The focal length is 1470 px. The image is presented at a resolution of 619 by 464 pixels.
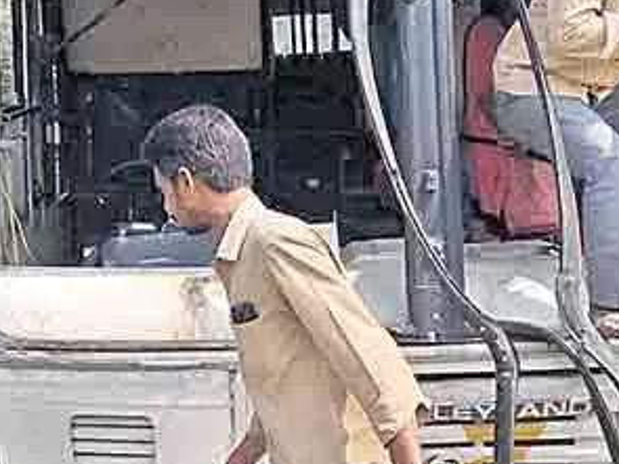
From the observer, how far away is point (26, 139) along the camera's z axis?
17.9ft

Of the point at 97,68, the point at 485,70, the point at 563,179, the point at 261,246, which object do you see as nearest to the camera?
the point at 261,246

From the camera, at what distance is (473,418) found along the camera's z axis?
4200 mm

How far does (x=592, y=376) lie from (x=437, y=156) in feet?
2.44

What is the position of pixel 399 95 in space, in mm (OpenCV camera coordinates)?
(256, -387, 4180)

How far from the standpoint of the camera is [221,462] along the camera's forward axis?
4.25m

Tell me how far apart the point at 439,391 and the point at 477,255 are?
59 cm

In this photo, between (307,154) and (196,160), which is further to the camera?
(307,154)

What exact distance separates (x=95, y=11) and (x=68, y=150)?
24.4 inches

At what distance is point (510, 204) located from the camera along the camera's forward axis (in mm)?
4909

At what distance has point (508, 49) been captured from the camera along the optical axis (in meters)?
4.43

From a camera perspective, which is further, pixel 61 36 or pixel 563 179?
pixel 61 36

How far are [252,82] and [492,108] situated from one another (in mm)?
1749

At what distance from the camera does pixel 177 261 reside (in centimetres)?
473

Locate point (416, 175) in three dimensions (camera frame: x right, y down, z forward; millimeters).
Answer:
(300, -159, 4127)

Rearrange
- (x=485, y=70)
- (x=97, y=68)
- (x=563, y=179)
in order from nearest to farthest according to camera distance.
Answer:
(x=563, y=179), (x=485, y=70), (x=97, y=68)

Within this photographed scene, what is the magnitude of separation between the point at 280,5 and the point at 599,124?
82.8 inches

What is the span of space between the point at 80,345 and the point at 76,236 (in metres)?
1.84

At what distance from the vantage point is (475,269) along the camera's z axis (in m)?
4.50

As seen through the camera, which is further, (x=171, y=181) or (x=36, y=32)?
(x=36, y=32)

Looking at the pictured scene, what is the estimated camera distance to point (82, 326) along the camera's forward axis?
4301 mm

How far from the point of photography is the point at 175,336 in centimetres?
424

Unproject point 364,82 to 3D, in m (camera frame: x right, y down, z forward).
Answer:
(0.14, -0.38, 3.78)
